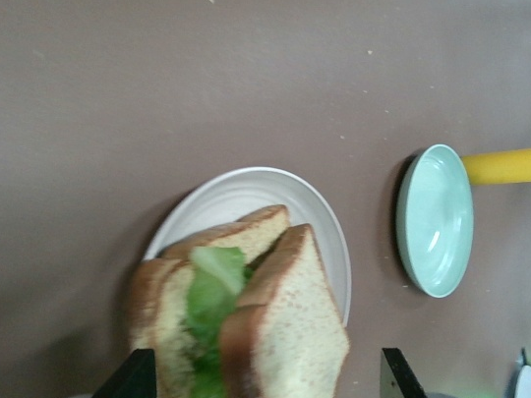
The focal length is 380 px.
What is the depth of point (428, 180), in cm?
51.2
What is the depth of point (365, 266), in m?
0.420
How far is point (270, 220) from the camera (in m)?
0.286
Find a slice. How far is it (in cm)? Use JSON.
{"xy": [284, 341], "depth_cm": 21.3}
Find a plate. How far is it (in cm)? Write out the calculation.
Location: (435, 205)
Opposite edges: (435, 145), (435, 296)
Size in pixels = 296 - 145 = 151 px
Physical size ~ 19.7 cm
Depth = focal length * physical size / size in pixels = 380 * 19.7 / 151 = 49.6 cm
